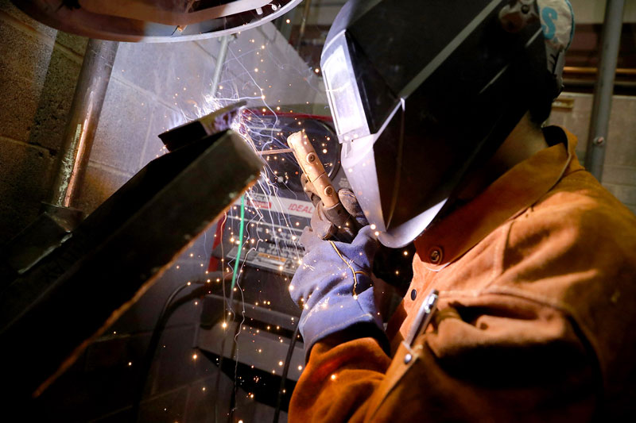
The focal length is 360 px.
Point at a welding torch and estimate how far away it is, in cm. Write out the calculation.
Location: (320, 186)
Edge pixels: (292, 133), (350, 240)
Apparent span = √((350 − 292)² + (240 − 133)²) = 122 px
Physical span ≈ 21.1 cm
Depth = focal length × physical span ÷ apparent span = 360 × 21.1 ÷ 122 = 62.3 cm
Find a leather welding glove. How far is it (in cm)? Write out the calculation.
Location: (337, 287)
Edge pixels: (335, 333), (337, 243)
Apparent span = √((337 − 335)² + (333 − 243)²) = 90 px
Physical span ≈ 13.2 cm
Depth = focal length × physical span ÷ apparent span = 360 × 13.2 ÷ 90 = 52.8 cm
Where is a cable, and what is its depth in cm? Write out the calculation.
Location: (156, 342)
Edge pixels: (130, 418), (186, 283)
Apparent span = √((186 − 130)² + (418 − 283)²) = 146 px
Physical span ≈ 33.4 cm
Depth = focal length × physical span ÷ apparent span = 360 × 33.4 ÷ 146 = 82.4 cm
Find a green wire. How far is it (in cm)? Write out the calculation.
Location: (239, 244)
Edge pixels: (233, 291), (244, 195)
Apparent span = √((244 − 233)² + (291 − 195)²) = 97 px
Physical span ≈ 23.9 cm
Depth = focal length × physical span ÷ apparent span = 360 × 23.9 ÷ 97 = 88.7 cm
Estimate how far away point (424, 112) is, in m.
0.427
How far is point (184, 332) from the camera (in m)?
0.949
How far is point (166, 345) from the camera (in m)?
0.898
